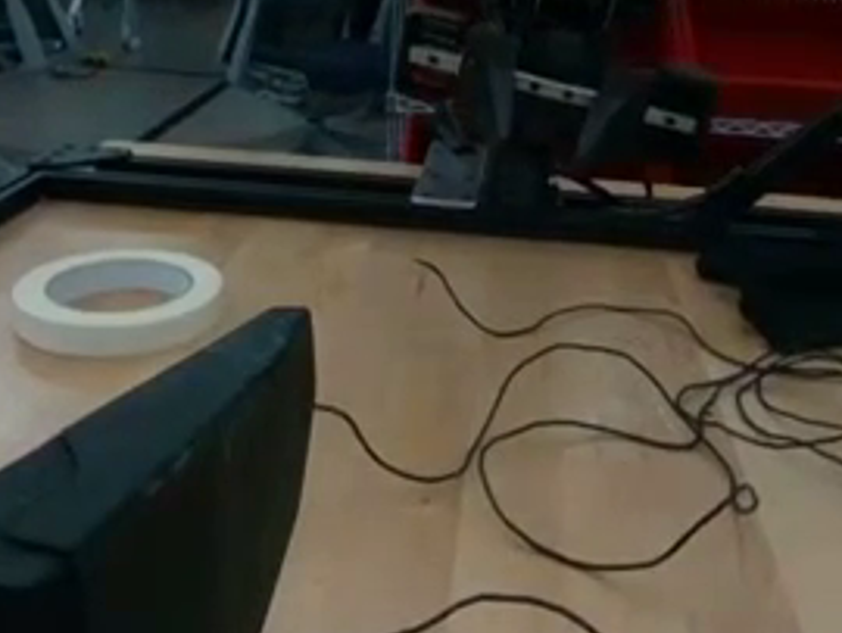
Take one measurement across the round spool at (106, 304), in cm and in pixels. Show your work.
Physical size ≈ 10.6 cm
Edge pixels: (14, 304), (216, 304)
Size in the image = 216 − 14 = 202 px
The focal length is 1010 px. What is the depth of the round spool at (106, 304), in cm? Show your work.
Depth = focal length × physical size ÷ size in the image = 1010 × 10.6 ÷ 202 = 53.0 cm
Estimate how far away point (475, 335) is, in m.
0.590
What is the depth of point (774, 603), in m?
0.380
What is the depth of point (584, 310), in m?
0.637
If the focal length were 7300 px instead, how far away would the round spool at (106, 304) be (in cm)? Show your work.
Depth = focal length × physical size ÷ size in the image = 7300 × 10.6 ÷ 202 = 383.1 cm
